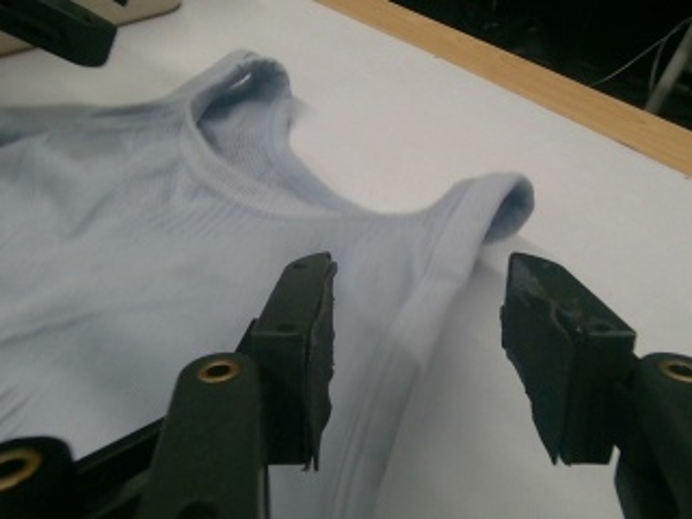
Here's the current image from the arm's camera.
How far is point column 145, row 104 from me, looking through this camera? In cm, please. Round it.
28 cm
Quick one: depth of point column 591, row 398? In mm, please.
70 mm
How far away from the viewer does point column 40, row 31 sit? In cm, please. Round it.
21 cm
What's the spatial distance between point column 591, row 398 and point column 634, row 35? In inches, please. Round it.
69 in
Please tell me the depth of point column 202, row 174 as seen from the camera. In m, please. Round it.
0.24 m
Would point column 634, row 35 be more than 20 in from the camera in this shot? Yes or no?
yes
